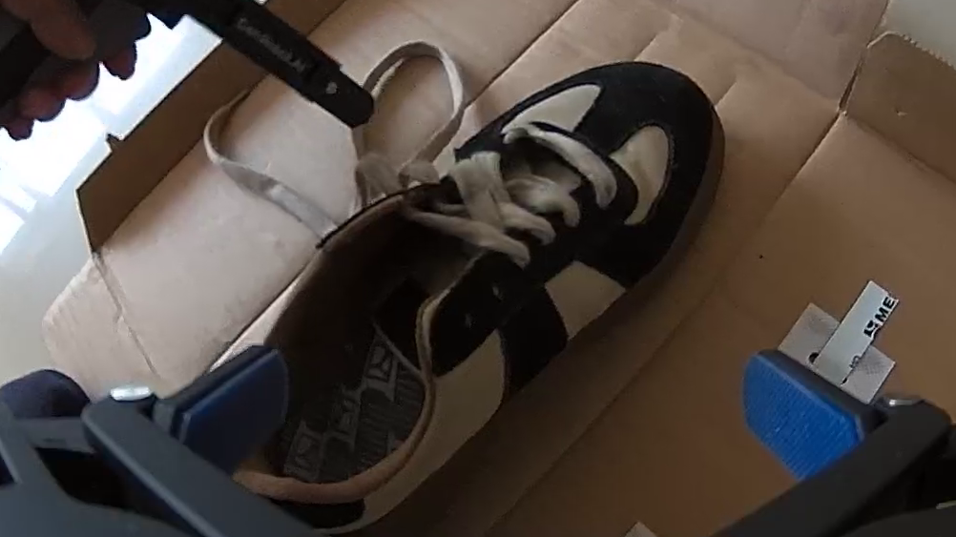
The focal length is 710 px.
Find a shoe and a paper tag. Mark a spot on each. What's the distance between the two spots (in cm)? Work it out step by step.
Shoe: at (454, 286), depth ≈ 21.5 cm
Paper tag: at (815, 329), depth ≈ 27.7 cm
Offset in the image plane ≈ 14.7 cm
Depth offset = 27.7 − 21.5 = 6.2 cm
Total distance = √(offset in the image plane² + depth offset²) = √(14.7² + 6.2²) = 16.0 cm
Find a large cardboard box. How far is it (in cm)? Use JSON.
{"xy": [868, 161], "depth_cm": 30.6}
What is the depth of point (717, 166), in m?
0.30
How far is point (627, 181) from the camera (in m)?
0.27
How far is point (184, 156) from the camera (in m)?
0.40
